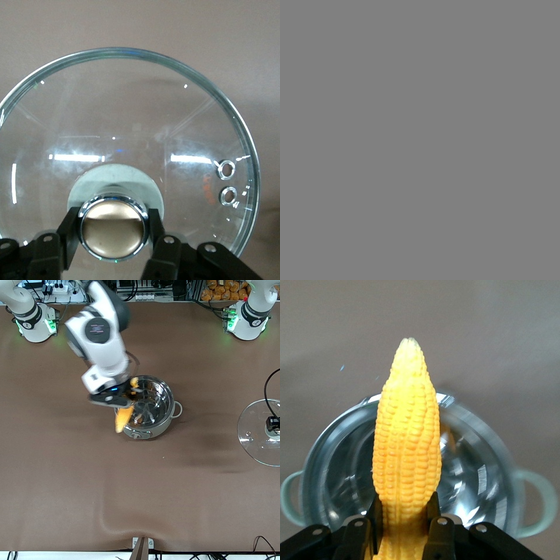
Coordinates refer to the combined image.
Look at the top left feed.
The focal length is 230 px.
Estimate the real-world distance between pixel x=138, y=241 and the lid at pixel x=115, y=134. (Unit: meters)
0.144 meters
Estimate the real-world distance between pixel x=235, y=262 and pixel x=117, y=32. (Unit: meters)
0.344 meters
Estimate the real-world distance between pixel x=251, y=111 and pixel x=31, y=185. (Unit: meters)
0.347 meters
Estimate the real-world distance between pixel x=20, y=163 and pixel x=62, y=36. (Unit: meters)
0.235 meters
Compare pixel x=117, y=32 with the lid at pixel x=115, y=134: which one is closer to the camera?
The lid at pixel x=115, y=134
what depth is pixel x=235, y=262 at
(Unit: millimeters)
99 millimeters
